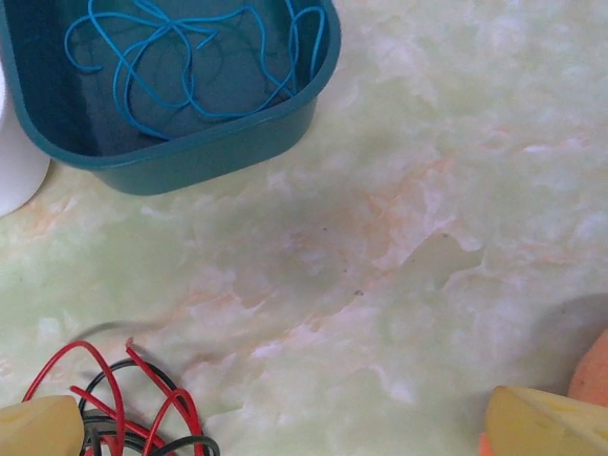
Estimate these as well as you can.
For the teal bin at [68, 114] to get to the orange plush toy at [588, 387], it must be dragged across the image to the right.
The way the teal bin at [68, 114] must go, vertically in the frame, to land at the orange plush toy at [588, 387] is down.
